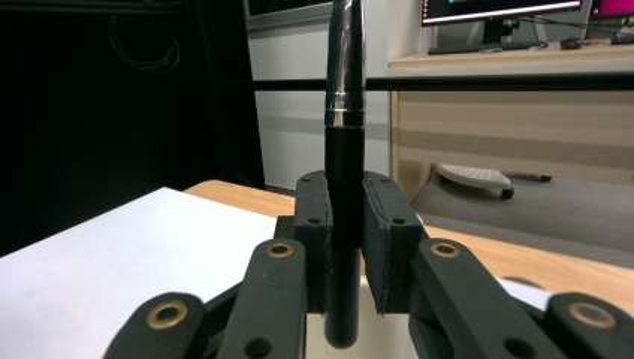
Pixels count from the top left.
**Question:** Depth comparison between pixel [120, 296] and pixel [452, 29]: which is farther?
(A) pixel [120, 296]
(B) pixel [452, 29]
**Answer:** (B) pixel [452, 29]

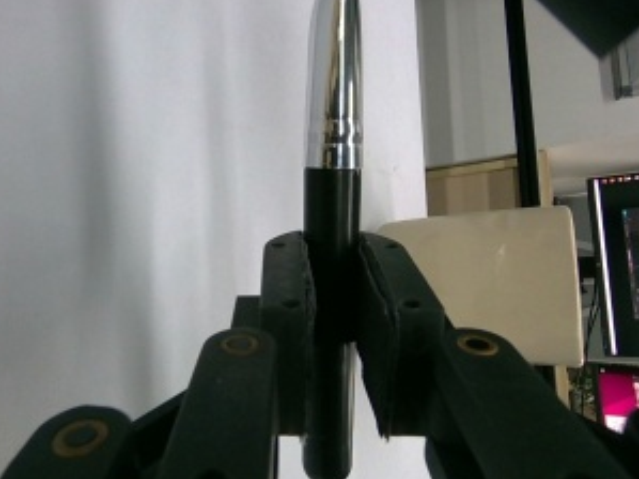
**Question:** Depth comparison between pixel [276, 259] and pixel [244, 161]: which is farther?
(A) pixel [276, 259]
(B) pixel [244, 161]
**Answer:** (B) pixel [244, 161]

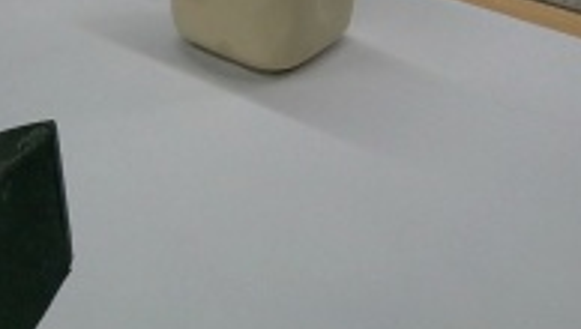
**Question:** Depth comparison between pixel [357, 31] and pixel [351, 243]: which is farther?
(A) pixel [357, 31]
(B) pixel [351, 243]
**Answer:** (A) pixel [357, 31]

